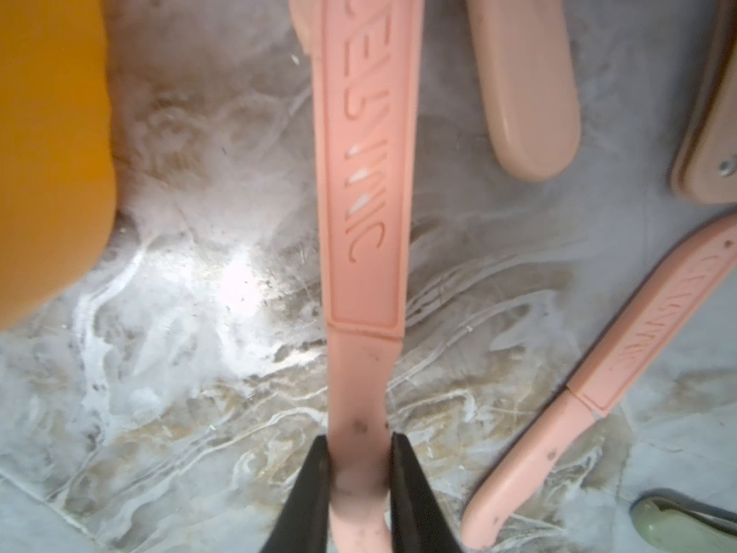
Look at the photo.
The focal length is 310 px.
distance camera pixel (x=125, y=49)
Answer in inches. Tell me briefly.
Looking through the camera, pixel (x=125, y=49) is about 3.2 inches away.
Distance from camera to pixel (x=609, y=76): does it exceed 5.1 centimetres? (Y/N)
Y
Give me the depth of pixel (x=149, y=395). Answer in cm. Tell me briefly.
The estimated depth of pixel (x=149, y=395) from the camera is 12.3 centimetres.
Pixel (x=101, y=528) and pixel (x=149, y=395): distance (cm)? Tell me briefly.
Measured point to point, pixel (x=101, y=528) and pixel (x=149, y=395) are 8.7 centimetres apart.
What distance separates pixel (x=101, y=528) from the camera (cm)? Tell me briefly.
Pixel (x=101, y=528) lies at roughly 14.9 centimetres from the camera.
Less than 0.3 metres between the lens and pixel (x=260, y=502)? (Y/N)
Y
